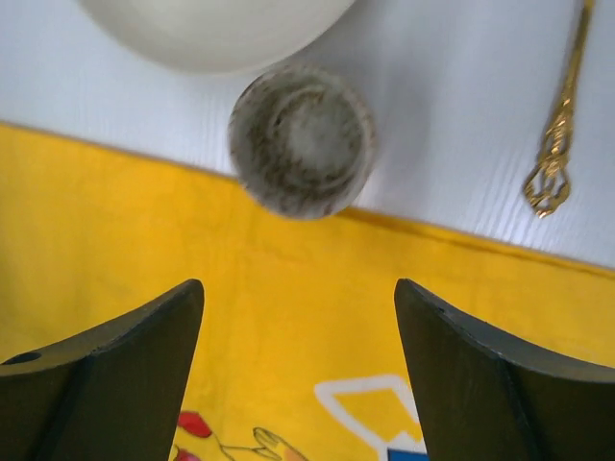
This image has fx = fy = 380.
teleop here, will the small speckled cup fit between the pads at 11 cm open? yes
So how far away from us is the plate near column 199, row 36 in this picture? about 20.7 cm
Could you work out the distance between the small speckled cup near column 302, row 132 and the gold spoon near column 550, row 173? about 12.7 cm
